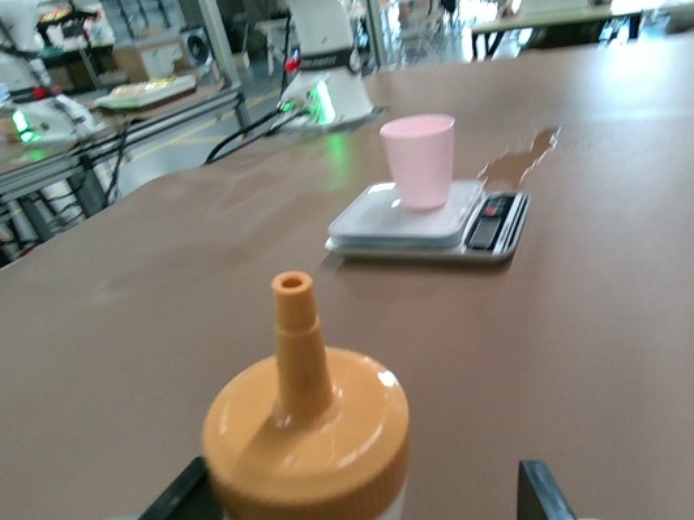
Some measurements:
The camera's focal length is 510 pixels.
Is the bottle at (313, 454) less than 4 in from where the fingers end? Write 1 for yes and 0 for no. 1
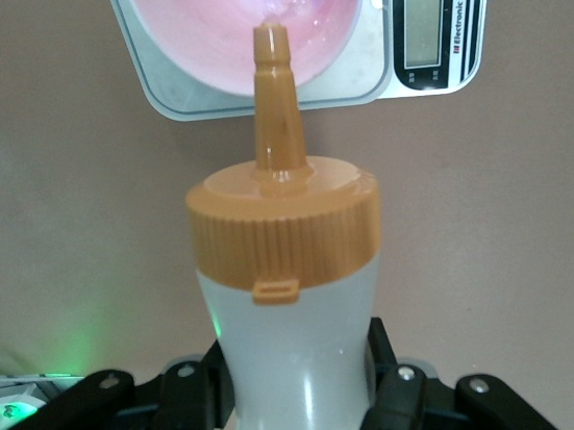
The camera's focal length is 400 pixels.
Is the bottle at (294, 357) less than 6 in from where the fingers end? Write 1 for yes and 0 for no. 1
